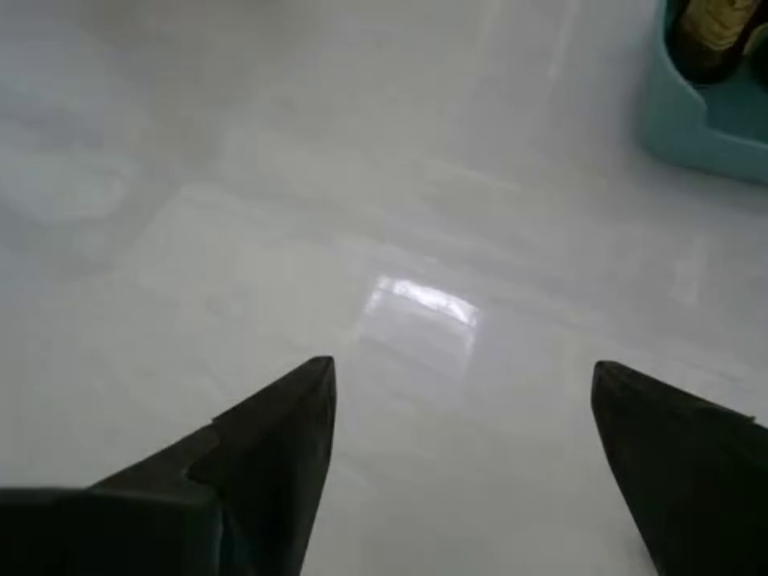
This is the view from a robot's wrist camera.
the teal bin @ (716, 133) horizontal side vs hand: Right.
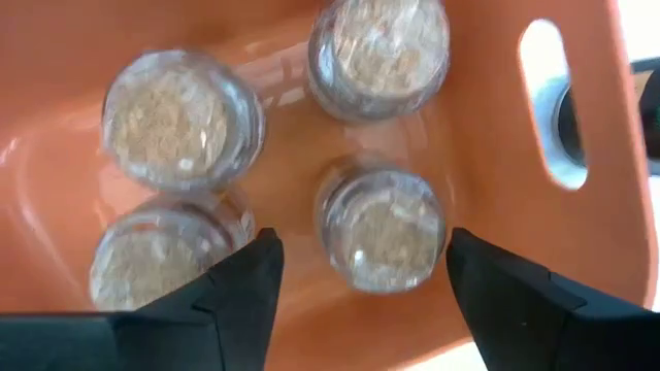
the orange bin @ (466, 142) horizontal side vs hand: Right.
